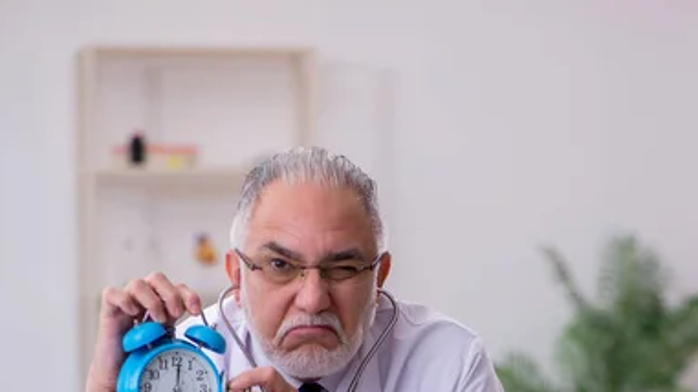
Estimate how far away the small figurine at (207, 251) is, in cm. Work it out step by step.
Opposite edges: (205, 233), (205, 266)
Actual size ≈ 11.7 cm
Size in the image = 266 - 233 = 33 px
Focal length ≈ 1770 px
Depth = focal length * actual size / size in the image = 1770 * 11.7 / 33 = 627.5 cm
